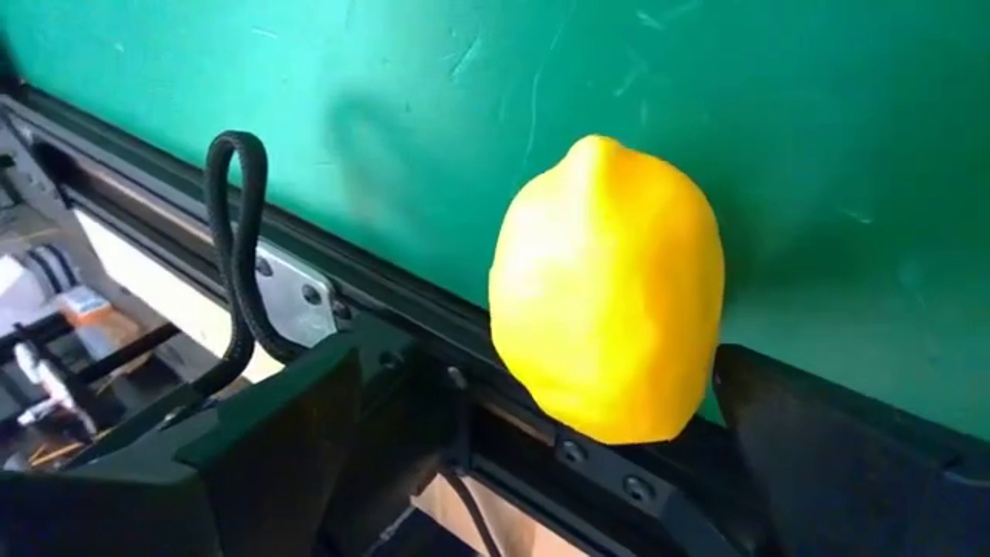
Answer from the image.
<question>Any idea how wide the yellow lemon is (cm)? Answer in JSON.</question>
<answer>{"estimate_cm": 4.8}</answer>
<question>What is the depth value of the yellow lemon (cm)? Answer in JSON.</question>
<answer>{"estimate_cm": 9.4}</answer>
